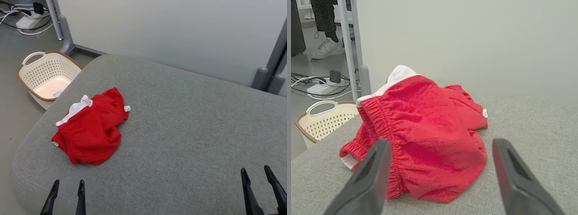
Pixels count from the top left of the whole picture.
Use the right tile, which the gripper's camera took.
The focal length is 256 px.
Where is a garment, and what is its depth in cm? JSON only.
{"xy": [427, 138], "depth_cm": 24.1}
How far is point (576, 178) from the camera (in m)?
0.285
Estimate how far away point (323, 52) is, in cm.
211.9
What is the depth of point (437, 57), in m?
0.955
